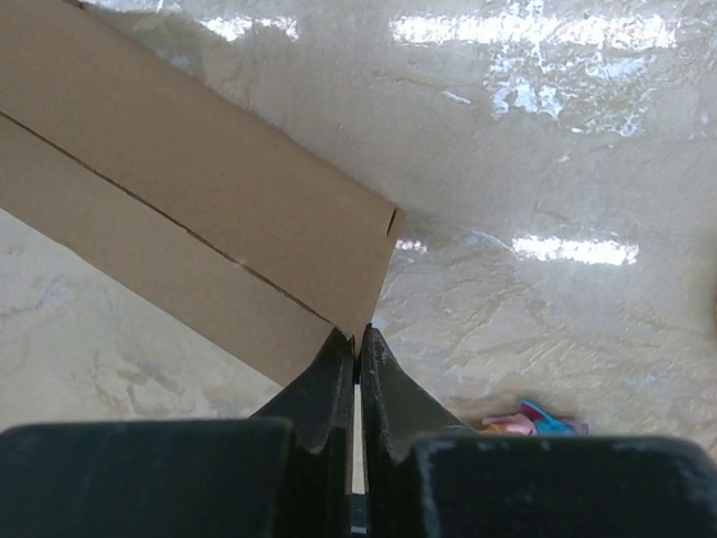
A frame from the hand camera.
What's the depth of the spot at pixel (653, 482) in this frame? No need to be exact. approx. 0.03 m
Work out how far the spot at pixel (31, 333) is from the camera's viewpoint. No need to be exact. approx. 0.30 m
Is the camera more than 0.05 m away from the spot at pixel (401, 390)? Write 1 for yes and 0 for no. 1
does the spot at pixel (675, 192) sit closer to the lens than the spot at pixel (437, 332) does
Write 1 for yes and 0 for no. 1
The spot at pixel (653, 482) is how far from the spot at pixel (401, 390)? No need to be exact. approx. 0.06 m
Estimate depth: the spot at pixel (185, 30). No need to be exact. approx. 0.23 m
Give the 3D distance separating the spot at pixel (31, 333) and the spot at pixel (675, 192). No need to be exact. approx. 0.35 m
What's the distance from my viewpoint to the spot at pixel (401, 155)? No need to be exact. approx. 0.23 m
